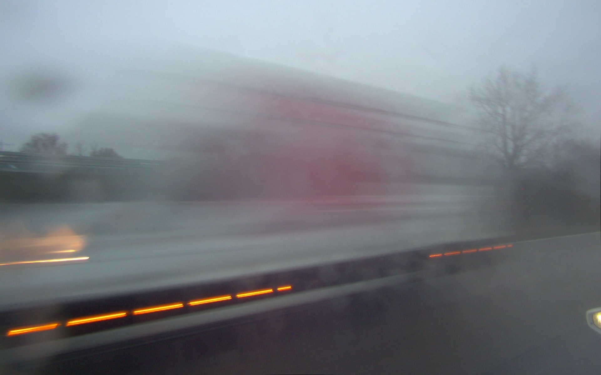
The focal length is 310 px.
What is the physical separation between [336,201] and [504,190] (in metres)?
3.19

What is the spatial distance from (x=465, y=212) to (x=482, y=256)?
68 cm

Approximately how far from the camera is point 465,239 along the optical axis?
4.26 metres

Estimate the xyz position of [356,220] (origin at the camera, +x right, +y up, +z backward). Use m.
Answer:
(0.57, -0.31, -3.28)

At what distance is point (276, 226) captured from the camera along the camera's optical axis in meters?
2.84

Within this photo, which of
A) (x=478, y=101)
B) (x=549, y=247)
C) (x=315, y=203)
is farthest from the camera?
(x=549, y=247)

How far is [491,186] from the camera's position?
4.58m

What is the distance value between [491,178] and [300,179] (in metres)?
2.89

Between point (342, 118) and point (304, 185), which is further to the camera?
point (304, 185)

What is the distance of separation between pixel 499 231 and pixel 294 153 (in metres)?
3.72

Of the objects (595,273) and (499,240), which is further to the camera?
(595,273)

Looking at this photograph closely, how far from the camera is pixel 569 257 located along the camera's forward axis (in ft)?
22.3

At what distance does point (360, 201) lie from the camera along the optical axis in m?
3.36

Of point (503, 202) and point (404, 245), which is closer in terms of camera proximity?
point (404, 245)

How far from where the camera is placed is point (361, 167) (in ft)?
11.1

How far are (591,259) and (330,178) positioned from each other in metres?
7.23

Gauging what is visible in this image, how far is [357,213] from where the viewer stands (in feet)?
10.8

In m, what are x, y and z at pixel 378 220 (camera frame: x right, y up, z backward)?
(0.84, -0.33, -3.44)

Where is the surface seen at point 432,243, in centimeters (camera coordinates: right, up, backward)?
(165, -66, -392)

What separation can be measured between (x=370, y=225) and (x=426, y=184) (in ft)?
3.36

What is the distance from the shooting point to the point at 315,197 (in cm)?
345

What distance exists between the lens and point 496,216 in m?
4.66

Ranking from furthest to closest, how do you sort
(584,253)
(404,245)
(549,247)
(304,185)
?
1. (549,247)
2. (584,253)
3. (304,185)
4. (404,245)
